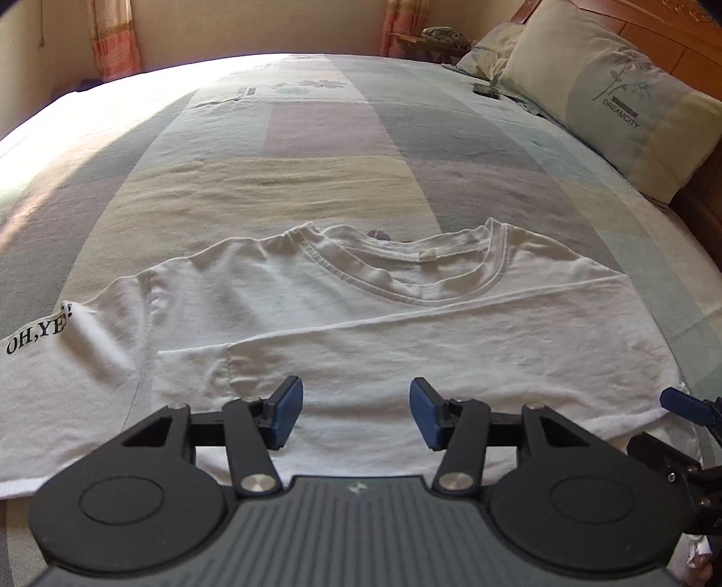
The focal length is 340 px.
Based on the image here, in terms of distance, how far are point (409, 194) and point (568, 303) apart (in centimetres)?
18.8

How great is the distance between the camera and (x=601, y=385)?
20.2cm

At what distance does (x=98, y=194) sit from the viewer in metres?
0.293

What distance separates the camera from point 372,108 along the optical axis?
0.512 metres

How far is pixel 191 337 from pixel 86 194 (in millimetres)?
287

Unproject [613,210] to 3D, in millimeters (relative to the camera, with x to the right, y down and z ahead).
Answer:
(408, -151, 408)

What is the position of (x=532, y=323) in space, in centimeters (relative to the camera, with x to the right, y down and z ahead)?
(13.4, 1.5, 23.4)

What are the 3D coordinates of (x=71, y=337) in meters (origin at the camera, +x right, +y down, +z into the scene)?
(-0.210, 0.024, 0.179)

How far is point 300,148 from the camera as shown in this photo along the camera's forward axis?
1.235ft

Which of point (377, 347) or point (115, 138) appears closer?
point (377, 347)

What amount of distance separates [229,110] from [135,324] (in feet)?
1.416

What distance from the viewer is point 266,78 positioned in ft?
2.083

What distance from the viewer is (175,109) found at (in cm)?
47.4

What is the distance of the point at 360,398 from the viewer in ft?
0.609

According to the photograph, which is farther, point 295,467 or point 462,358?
point 462,358

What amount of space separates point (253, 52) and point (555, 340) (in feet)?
7.599

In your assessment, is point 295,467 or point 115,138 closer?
point 295,467

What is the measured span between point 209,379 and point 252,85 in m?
0.662

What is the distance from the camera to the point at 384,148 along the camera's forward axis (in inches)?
15.67

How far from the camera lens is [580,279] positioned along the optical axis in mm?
275

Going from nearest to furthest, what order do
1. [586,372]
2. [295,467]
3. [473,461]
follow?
[473,461] < [295,467] < [586,372]

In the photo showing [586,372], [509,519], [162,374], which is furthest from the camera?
[586,372]

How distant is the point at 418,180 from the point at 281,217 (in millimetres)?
160
